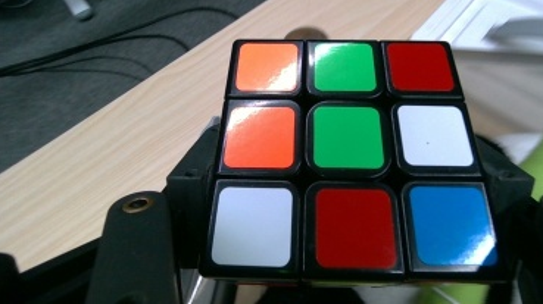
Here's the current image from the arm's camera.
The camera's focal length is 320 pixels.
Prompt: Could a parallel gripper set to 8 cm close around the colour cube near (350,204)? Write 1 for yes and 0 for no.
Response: 1

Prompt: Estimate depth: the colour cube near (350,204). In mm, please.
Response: The camera is 70 mm from the colour cube near (350,204).

